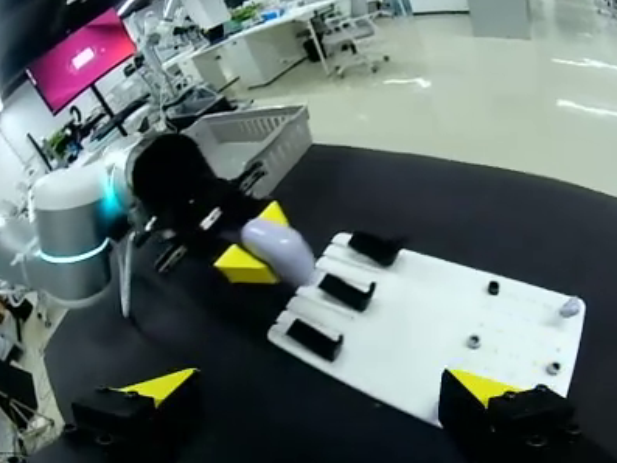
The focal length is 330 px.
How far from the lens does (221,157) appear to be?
2.349 ft

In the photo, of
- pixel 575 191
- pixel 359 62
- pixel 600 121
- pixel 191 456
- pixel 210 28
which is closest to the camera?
pixel 191 456

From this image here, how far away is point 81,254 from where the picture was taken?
0.33 metres

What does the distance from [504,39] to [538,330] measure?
3842mm

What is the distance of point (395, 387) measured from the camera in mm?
255

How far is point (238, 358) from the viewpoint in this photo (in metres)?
0.34

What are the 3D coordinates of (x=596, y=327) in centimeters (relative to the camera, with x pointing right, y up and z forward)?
(26.9, -8.4, 21.0)

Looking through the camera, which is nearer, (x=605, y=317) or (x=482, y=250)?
(x=605, y=317)

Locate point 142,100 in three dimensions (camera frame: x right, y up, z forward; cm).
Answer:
(-88.2, 70.6, 148.4)

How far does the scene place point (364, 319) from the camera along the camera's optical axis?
314 millimetres

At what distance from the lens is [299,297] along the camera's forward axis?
0.36 meters

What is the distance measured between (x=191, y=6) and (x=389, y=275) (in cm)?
690.7

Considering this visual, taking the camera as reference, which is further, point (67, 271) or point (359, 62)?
point (359, 62)

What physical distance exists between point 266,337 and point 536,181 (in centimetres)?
39.2

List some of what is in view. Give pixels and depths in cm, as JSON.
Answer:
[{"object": "basket", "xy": [241, 140], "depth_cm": 72.1}, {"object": "board", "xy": [460, 317], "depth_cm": 27.5}]

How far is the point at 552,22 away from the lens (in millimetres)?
2861

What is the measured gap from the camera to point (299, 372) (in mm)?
304

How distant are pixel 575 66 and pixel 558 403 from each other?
341.5 cm
